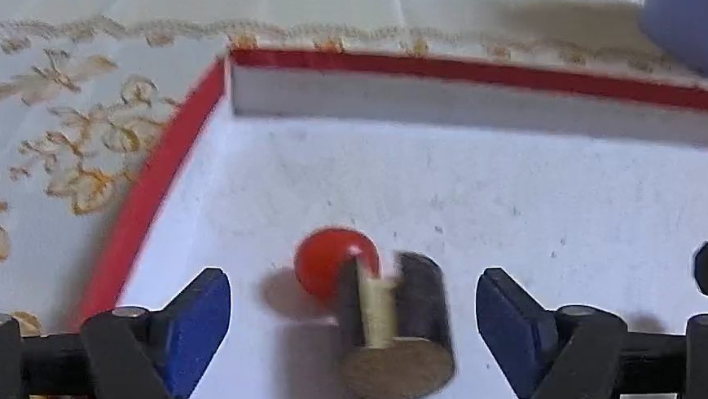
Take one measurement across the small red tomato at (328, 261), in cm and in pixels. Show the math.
Actual span: about 2.7 cm
Edges: (296, 279), (370, 240)
Span in the image = sqrt((370 - 296)^2 + (279 - 240)^2) = 84 px
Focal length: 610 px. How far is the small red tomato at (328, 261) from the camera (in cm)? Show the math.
Distance = focal length * actual span / span in the image = 610 * 2.7 / 84 = 19.6 cm
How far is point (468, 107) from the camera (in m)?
0.29
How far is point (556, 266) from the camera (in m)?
0.22
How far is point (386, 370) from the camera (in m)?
0.16
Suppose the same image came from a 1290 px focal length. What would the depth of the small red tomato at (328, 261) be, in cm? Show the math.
Distance = focal length * actual span / span in the image = 1290 * 2.7 / 84 = 41.5 cm
